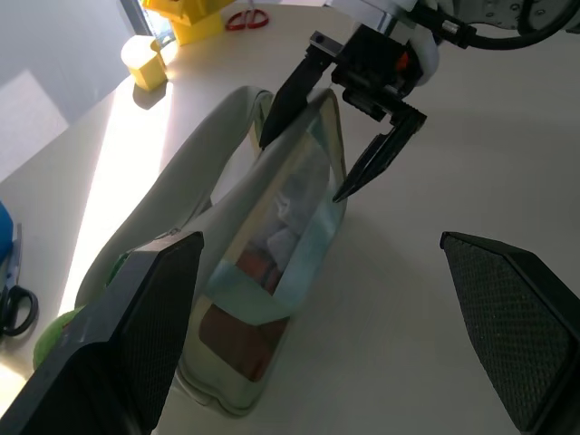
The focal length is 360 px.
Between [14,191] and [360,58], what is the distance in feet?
1.73

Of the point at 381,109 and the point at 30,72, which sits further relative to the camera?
the point at 30,72

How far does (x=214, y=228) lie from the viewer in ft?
0.62

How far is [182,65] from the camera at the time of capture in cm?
66.6

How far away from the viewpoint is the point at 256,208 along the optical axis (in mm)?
207

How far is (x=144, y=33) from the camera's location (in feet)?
2.76

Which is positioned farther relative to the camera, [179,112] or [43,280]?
[179,112]

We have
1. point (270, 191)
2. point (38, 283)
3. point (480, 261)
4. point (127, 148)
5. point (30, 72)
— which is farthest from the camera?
point (30, 72)

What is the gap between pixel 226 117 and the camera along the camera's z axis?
264 mm

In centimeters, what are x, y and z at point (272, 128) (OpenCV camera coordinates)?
(-1.3, -6.3, 24.9)

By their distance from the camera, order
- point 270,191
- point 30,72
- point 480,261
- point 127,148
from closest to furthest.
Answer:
point 480,261 < point 270,191 < point 127,148 < point 30,72

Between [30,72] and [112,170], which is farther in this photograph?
[30,72]

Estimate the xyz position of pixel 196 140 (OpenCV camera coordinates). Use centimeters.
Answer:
(-6.7, -5.6, 25.4)

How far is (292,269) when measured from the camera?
0.27 m

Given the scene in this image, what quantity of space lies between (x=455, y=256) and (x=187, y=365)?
167 mm

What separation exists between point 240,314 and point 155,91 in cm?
52.1

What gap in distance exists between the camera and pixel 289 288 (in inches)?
10.56

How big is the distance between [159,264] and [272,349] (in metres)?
0.23

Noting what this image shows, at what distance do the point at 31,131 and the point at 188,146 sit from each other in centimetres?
71.1

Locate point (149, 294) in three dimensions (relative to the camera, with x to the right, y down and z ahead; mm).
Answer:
(-27, 14, 67)

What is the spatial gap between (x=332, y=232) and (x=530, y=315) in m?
0.25

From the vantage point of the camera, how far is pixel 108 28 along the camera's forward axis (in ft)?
2.80

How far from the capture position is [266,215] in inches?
8.88
